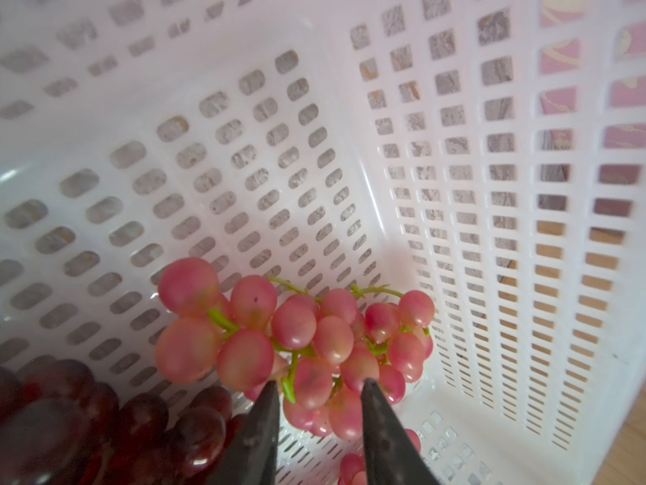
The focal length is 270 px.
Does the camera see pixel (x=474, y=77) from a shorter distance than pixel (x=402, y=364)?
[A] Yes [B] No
[A]
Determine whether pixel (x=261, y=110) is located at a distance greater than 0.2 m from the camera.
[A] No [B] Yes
[A]
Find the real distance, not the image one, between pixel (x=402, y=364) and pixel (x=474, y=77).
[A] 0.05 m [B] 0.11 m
[B]
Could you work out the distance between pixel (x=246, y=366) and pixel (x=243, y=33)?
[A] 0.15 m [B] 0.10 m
[B]
